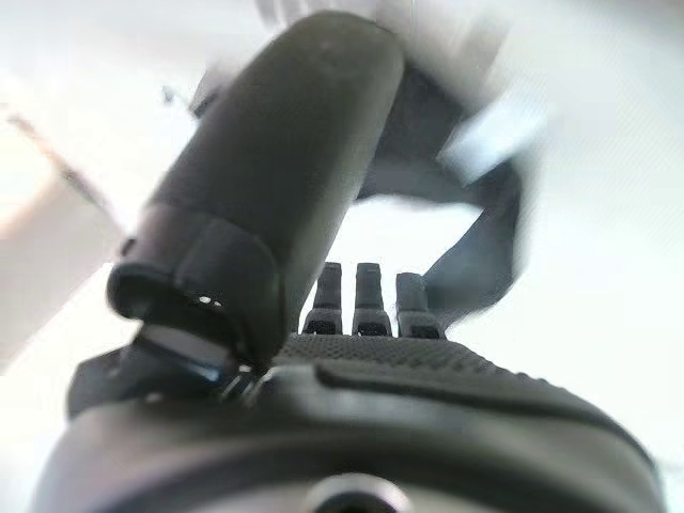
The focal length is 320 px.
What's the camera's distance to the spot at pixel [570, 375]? Its depth is about 0.477 meters.
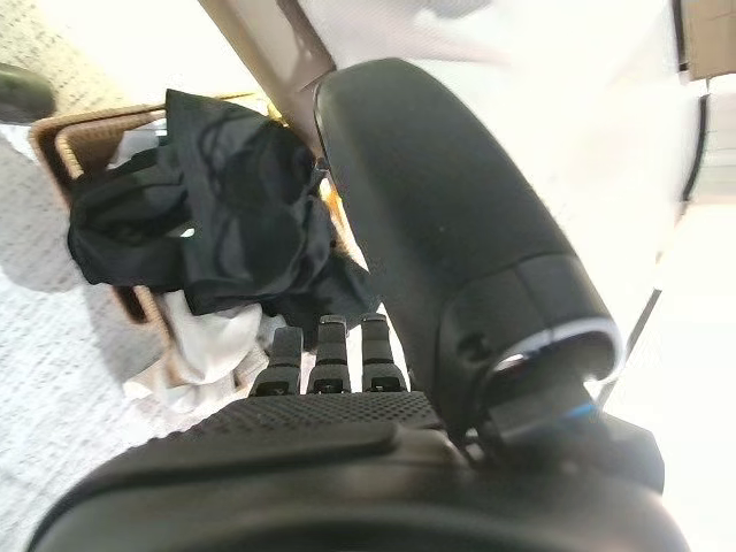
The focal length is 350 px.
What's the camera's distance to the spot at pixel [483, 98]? Its depth is about 0.524 meters.
